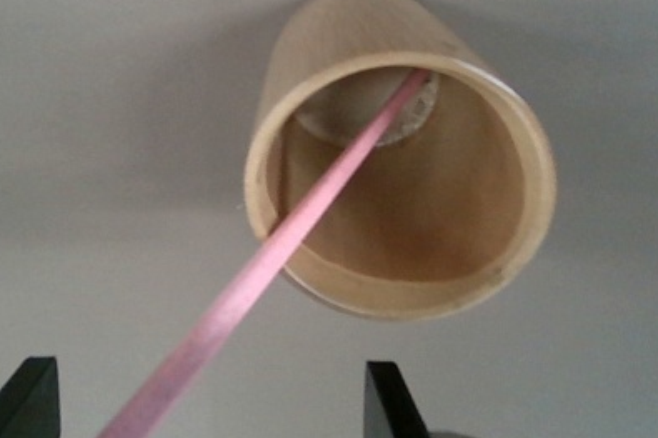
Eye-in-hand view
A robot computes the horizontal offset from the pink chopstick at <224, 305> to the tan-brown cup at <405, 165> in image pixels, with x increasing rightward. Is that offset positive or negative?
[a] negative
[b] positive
b
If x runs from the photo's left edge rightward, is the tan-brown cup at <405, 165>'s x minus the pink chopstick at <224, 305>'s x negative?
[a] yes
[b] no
b
